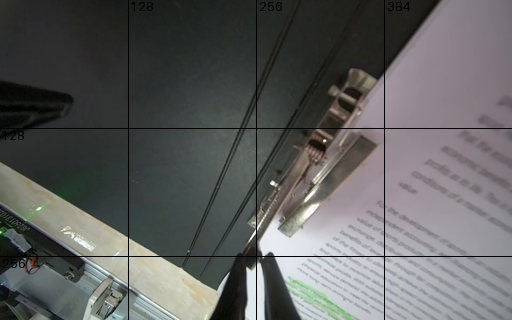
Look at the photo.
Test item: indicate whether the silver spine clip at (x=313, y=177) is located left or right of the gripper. Easy: right.
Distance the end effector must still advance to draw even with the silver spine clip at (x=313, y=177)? Roughly 0.6 inches ahead of the tips.
